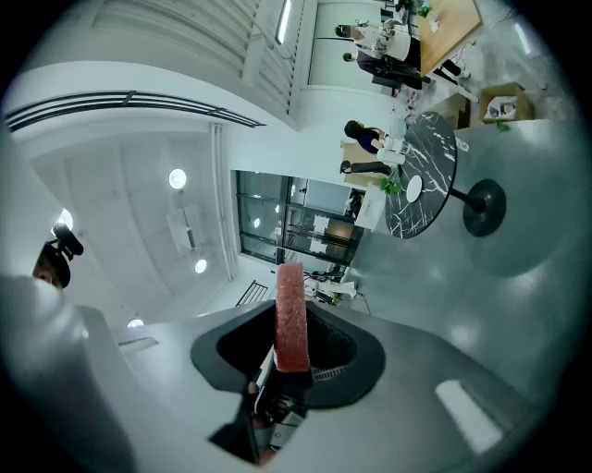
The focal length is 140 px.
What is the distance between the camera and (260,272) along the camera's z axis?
6.001 meters

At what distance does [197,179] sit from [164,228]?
1875 millimetres

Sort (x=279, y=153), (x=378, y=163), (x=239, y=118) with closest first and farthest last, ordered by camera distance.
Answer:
1. (x=378, y=163)
2. (x=239, y=118)
3. (x=279, y=153)

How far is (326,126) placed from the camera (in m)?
2.841

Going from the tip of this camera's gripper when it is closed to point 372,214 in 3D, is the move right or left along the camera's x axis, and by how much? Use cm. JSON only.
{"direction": "right", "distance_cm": 188.9}

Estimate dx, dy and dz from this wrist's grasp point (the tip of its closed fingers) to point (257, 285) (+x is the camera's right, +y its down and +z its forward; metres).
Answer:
(-1.684, 2.380, 6.046)

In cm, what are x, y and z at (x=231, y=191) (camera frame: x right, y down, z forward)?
(-219.0, -148.1, 456.7)

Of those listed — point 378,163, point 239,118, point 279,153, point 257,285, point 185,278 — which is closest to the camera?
point 378,163

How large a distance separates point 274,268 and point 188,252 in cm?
333.9

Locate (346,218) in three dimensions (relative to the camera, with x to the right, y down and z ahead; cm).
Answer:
(159.2, -46.4, 408.0)

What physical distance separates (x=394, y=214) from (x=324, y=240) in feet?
12.556

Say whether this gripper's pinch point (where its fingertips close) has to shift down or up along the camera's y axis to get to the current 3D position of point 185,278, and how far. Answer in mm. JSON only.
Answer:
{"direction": "down", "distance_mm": 1619}

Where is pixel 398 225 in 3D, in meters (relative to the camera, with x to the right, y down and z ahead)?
(0.679, -0.051, 0.788)

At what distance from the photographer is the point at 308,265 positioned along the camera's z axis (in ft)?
17.787

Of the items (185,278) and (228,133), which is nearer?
(228,133)

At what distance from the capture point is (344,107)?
2.505 m

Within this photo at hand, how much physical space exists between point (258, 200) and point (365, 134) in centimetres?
407.3

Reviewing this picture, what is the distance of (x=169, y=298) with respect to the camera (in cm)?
369.1

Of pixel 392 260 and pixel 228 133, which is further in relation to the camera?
pixel 228 133

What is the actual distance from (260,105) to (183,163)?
10.525 feet

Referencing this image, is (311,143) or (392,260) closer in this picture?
(392,260)

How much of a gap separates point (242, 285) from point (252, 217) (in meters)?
3.284

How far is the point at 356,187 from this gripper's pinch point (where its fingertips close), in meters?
3.759

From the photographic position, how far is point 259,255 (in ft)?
19.897

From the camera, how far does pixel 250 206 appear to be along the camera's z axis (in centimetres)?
504.7

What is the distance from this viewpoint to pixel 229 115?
91.51 inches

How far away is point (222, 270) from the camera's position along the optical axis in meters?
6.245
